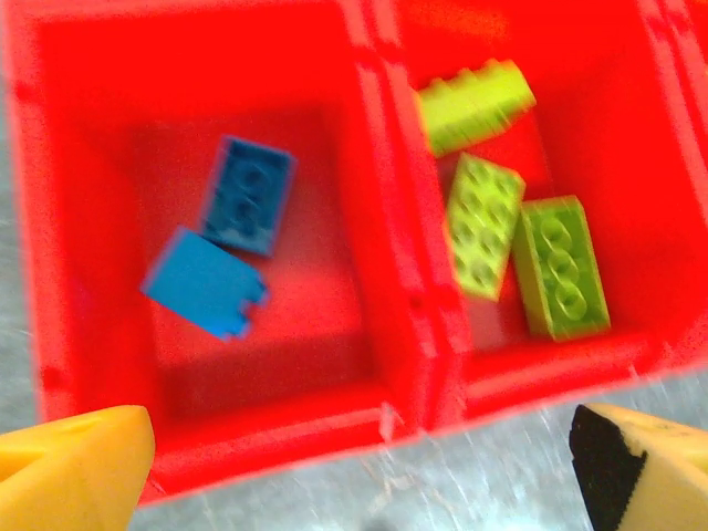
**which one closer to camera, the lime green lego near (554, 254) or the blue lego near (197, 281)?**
the blue lego

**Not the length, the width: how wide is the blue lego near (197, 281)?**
0.040 m

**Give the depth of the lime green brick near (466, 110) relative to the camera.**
0.203 m

